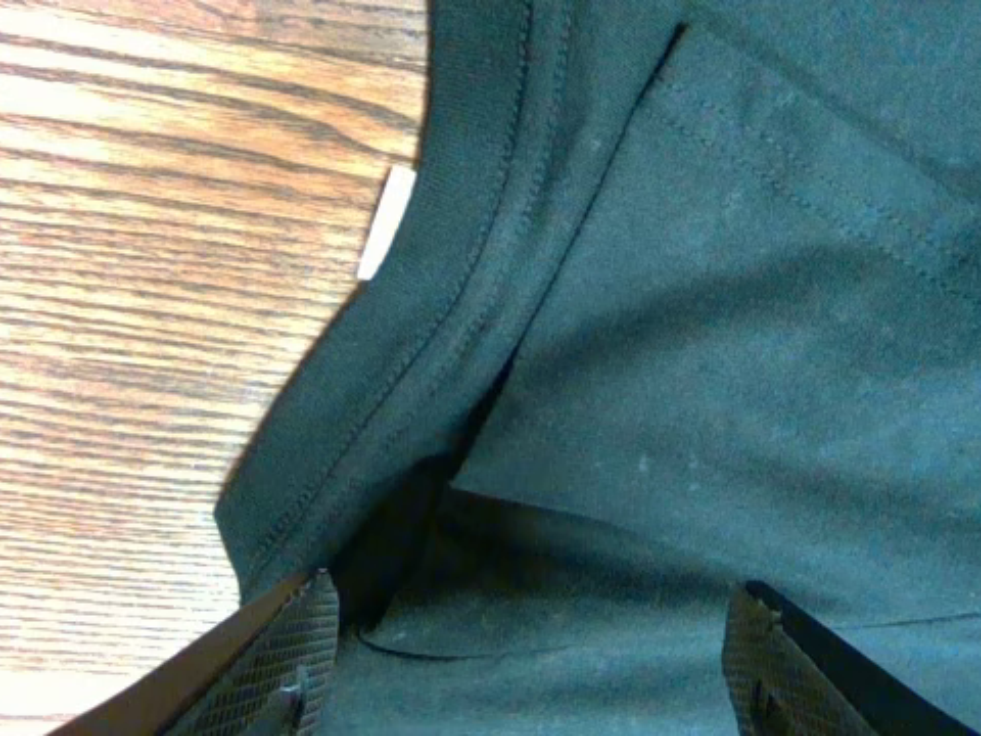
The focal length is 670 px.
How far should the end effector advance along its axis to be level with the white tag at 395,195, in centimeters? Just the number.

7.6

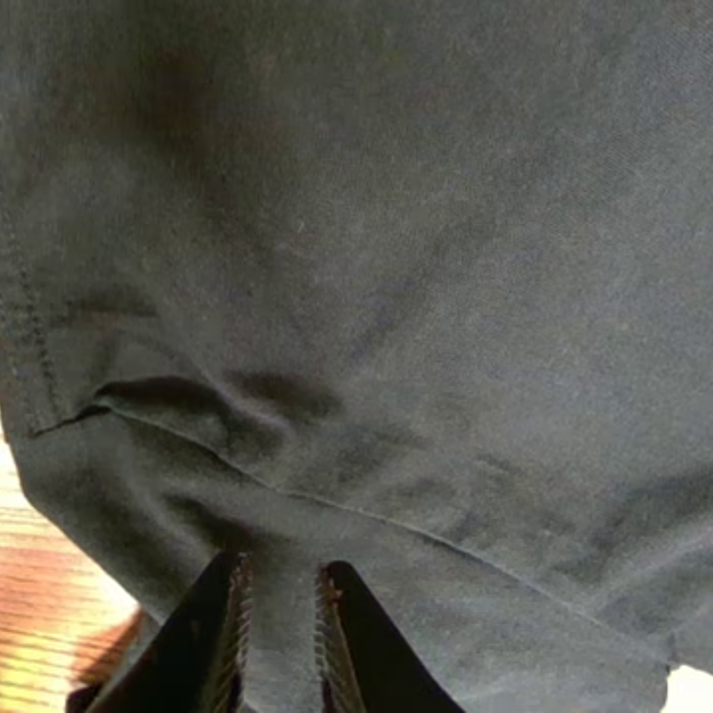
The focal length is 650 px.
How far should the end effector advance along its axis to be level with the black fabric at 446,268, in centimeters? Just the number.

7.2

